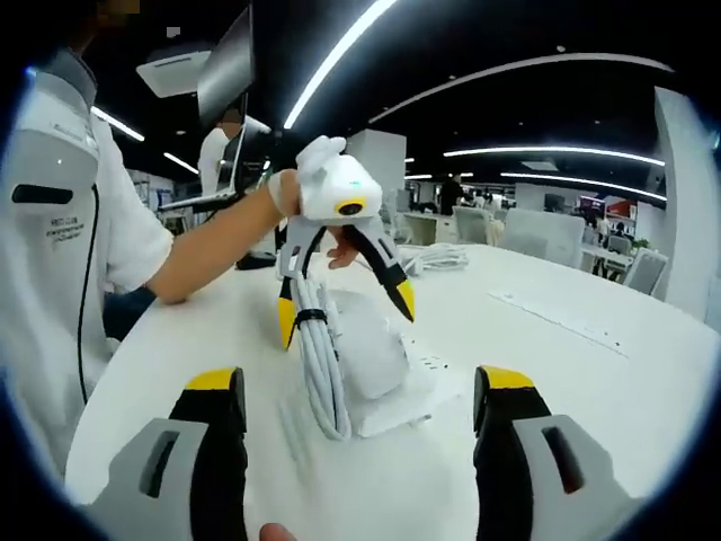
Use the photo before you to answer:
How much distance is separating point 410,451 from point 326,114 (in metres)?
4.94

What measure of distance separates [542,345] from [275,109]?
479.4 cm

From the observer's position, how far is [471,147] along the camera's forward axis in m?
4.13

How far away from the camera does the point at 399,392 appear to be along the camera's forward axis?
14.2 centimetres

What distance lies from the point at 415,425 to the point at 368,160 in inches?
197.29

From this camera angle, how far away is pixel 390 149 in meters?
4.62

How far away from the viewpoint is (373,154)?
455.3 centimetres

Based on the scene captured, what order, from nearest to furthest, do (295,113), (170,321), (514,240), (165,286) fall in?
(170,321) < (165,286) < (514,240) < (295,113)

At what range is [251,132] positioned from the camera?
4.418 ft

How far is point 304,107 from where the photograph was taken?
352.3cm

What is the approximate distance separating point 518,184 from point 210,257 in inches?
217.46

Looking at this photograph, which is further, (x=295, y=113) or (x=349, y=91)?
(x=295, y=113)

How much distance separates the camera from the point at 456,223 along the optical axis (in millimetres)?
2013

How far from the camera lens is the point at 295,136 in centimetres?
460.8

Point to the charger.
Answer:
(377,355)

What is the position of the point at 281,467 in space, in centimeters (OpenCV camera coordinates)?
(-4.7, 11.8, 9.9)

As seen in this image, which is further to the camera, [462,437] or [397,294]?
[397,294]

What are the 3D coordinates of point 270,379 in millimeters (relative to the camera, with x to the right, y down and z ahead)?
(-77, 95, 180)
